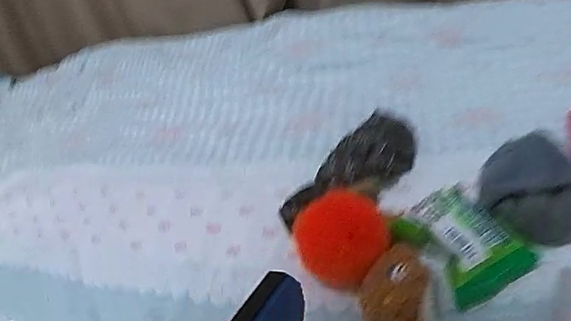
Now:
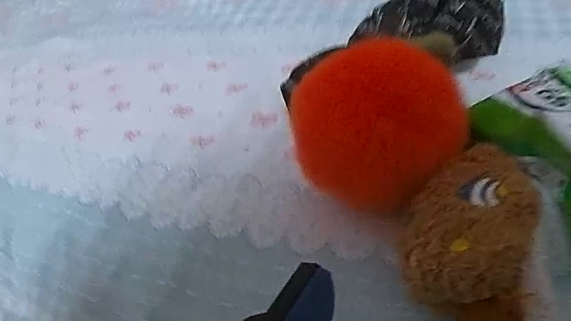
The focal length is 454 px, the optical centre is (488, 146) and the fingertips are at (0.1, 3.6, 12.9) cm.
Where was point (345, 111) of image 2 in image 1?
[325, 238]
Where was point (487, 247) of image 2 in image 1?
[399, 299]
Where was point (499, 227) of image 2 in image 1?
[405, 289]
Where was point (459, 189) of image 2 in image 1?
[386, 271]
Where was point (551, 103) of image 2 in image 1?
[432, 218]
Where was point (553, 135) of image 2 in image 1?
[434, 236]
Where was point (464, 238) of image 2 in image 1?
[389, 296]
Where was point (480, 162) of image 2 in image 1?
[397, 255]
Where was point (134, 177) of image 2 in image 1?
[194, 276]
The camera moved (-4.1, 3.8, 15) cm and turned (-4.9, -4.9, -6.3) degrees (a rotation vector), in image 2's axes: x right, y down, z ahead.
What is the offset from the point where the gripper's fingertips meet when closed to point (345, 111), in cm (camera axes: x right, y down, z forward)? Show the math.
Match in image 1: (325, 238)
Lens distortion: too large to triangulate
Depth by eye ≈ 14.8 cm
Right of the camera ≈ -4.9 cm
Down from the camera ≈ -1.2 cm
From the fingertips = (right, down, depth) − fingertips = (-4.9, -1.2, 14.8) − (0.1, 3.6, 12.9) = (-5.0, -4.8, 1.9) cm
Between the fingers? no
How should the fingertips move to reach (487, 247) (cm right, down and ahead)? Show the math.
Match in image 1: (399, 299)
Lens distortion: too large to triangulate
Depth by eye ≈ 13.6 cm
Right of the camera = (x − centre x) × depth ÷ focal length = (487 − 488) × 13.6 ÷ 454 = 0.0 cm
Down from the camera = (y − centre y) × depth ÷ focal length = (247 − 146) × 13.6 ÷ 454 = 3.0 cm
From the fingertips = (right, down, depth) − fingertips = (0.0, 3.0, 13.6) − (0.1, 3.6, 12.9) = (-0.1, -0.6, 0.7) cm
Between the fingers? maybe
